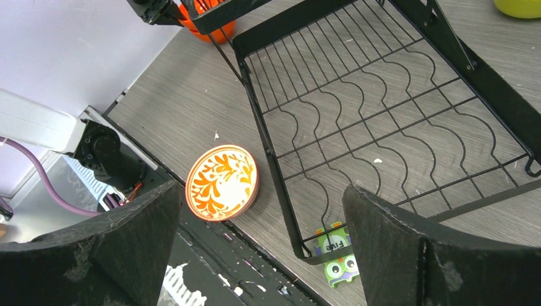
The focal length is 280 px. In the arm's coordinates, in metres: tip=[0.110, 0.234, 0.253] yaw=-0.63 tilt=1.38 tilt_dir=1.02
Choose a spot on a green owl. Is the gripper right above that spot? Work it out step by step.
Green owl: at (340, 268)
Spot straight below the gripper: (331, 252)
Error right in the picture ≈ 0.009 m
Error up in the picture ≈ -0.017 m
Picture right, in the arm's axes = (cos(yaw), sin(yaw)) = (cos(-0.63), sin(-0.63)) = (0.808, -0.589)
Picture up, in the arm's axes = (-sin(yaw), cos(yaw)) = (0.589, 0.808)
Move = error right · picture right + error up · picture up = 0.009 · (0.808, -0.589) + (-0.017) · (0.589, 0.808) = (-0.003, -0.019) m
New position = tip + move = (0.110, 0.234) + (-0.003, -0.019) = (0.107, 0.215) m
Distance to move = √((-0.003)² + (-0.019)²) = 0.019 m
Lined up (within 0.02 m)? 0.019 < 0.02, so yes
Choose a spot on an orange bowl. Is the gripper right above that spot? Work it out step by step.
Orange bowl: at (222, 182)
Spot straight below the gripper: (331, 252)
Error right in the picture ≈ -0.160 m
Error up in the picture ≈ 0.117 m
Picture right, in the arm's axes = (cos(yaw), sin(yaw)) = (cos(-0.63), sin(-0.63)) = (0.808, -0.589)
Picture up, in the arm's axes = (-sin(yaw), cos(yaw)) = (0.589, 0.808)
Move = error right · picture right + error up · picture up = -0.160 · (0.808, -0.589) + 0.117 · (0.589, 0.808) = (-0.060, 0.189) m
New position = tip + move = (0.110, 0.234) + (-0.060, 0.189) = (0.050, 0.423) m
Distance to move = √((-0.060)² + 0.189²) = 0.198 m
Lined up (within 0.02 m)? 0.198 ≥ 0.02, so no
